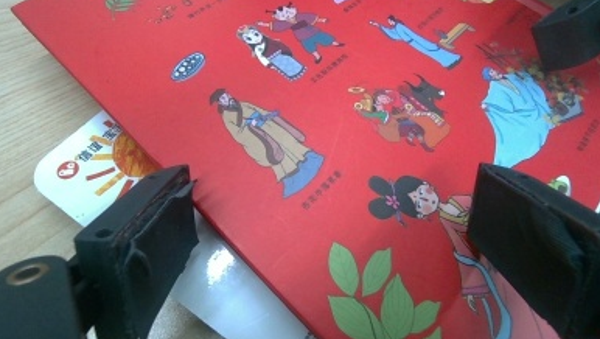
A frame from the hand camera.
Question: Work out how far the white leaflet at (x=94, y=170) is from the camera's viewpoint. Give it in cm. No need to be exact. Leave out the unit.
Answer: 11

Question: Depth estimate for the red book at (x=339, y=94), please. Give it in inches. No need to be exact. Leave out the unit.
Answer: 4

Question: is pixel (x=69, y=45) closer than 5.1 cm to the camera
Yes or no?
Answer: no

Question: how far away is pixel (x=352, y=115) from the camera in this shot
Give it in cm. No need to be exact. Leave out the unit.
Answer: 11

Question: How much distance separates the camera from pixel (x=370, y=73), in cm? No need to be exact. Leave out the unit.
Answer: 12

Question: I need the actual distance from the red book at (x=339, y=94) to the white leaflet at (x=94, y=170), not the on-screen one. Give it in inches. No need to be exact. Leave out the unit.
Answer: 3

